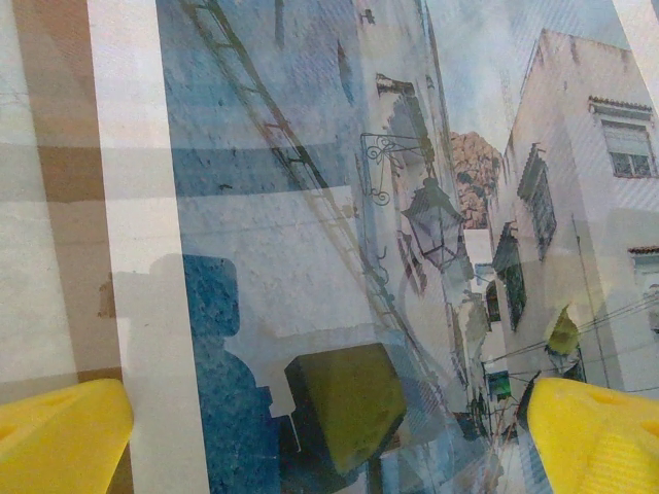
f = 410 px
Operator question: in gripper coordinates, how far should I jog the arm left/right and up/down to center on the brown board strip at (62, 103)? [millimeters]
64 millimeters left, 61 millimeters up.
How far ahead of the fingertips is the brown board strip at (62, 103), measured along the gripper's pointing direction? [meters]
Roughly 0.034 meters.
